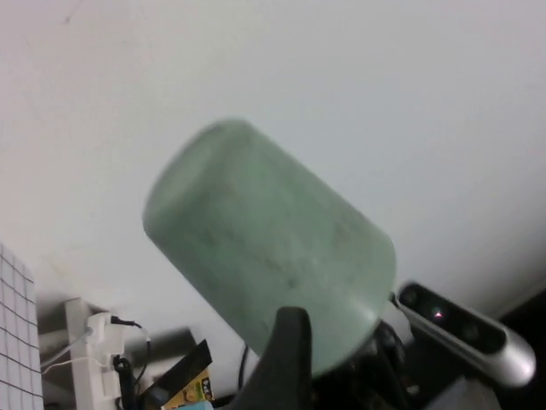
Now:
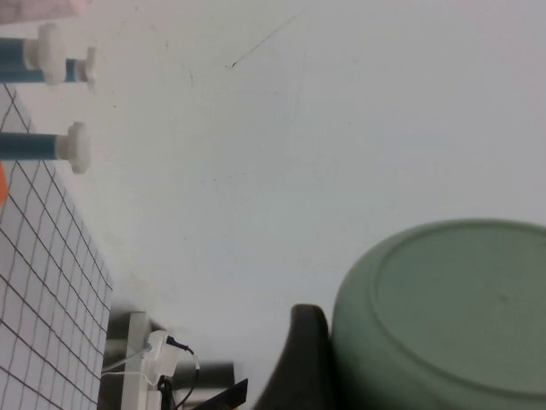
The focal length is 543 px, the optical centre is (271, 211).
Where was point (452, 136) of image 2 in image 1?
[320, 54]
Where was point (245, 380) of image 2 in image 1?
[204, 341]
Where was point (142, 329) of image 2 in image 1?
[81, 315]
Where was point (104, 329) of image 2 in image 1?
[33, 323]
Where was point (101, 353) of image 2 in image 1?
[35, 346]
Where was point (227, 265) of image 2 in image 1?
[145, 232]
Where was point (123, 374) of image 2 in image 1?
[70, 363]
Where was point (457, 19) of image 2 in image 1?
out of view
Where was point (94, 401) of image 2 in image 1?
[38, 394]
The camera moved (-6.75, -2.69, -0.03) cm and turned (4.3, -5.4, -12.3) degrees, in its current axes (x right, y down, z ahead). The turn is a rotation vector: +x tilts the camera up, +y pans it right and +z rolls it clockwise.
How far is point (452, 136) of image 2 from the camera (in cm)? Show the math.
Same point in image 1: (320, 54)
Lens distortion: small
Without the rotation = (320, 54) rotated by (-4.3, 5.4, 12.3) degrees = (399, 114)
Parallax in x = 399 - 452 = -53 px
Pixels from centre = 399 - 271 = 128 px
Depth = (focal length * move right - pixels from centre * move ahead) / parallax = (543 * (-6.75) - 128 * (-0.03)) / (-53) = (-3665.25 - (-3.84)) / (-53) = -3661.41 / (-53) = 69.1 cm
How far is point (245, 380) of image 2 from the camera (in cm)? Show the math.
Same point in image 1: (204, 341)
Lens distortion: small
Without the rotation = (204, 341) rotated by (-4.3, 5.4, 12.3) degrees = (224, 371)
Parallax in x = 224 - 245 = -21 px
Pixels from centre = 224 - 271 = -47 px
Depth = (focal length * move right - pixels from centre * move ahead) / parallax = (543 * (-6.75) - (-47) * (-0.03)) / (-21) = (-3665.25 - 1.41) / (-21) = -3666.66 / (-21) = 174.6 cm
